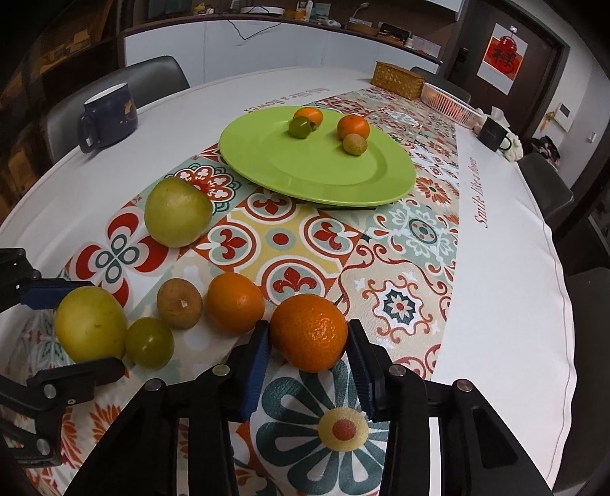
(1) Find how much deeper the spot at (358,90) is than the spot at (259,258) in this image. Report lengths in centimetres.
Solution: 33.9 cm
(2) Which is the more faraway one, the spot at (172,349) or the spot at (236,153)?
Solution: The spot at (236,153)
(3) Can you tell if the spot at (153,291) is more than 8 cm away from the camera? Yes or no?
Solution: Yes
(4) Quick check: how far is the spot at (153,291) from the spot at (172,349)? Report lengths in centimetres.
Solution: 4.7 cm
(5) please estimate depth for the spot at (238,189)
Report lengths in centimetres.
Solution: 19.6 cm
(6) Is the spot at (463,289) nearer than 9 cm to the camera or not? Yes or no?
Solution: No
